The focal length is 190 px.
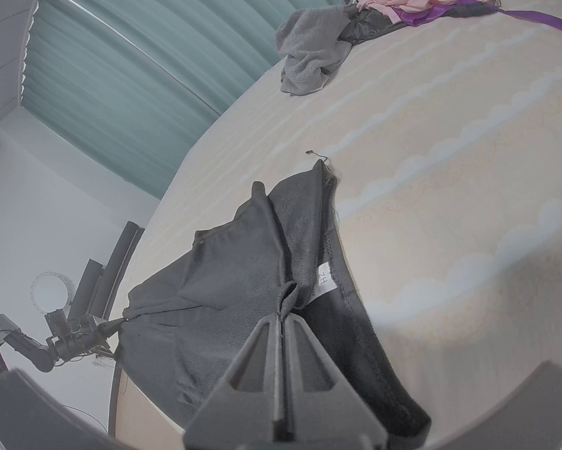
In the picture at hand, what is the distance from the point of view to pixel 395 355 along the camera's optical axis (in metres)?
0.075

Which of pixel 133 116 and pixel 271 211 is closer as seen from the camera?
pixel 271 211

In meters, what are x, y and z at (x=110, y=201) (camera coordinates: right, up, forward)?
(-2.080, 0.264, 1.833)

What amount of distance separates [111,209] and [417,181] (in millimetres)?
2765

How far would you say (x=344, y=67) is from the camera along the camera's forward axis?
0.870 feet

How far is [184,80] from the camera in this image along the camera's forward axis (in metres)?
1.259

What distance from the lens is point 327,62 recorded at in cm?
26.4

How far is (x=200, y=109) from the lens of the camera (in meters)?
1.475

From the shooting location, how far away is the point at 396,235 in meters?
0.104

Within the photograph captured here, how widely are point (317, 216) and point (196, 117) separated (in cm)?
189.6

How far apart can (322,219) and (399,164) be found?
0.232ft

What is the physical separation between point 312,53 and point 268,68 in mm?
1322

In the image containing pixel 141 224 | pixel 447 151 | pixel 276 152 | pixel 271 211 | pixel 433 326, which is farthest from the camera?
pixel 141 224

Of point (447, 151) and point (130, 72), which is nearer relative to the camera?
point (447, 151)

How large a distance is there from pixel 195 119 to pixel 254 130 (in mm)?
1575

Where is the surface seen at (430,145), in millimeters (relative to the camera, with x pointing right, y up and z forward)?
(108, 56, 110)

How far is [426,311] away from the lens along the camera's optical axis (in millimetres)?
76

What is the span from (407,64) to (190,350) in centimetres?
39.7

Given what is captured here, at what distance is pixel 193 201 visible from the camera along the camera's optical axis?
0.470m

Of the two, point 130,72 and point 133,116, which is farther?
point 133,116

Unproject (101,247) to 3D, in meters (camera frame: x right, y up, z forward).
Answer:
(-2.099, -0.286, 1.715)

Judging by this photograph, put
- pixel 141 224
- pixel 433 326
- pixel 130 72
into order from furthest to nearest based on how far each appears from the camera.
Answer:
pixel 141 224, pixel 130 72, pixel 433 326

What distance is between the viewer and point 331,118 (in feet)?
0.697
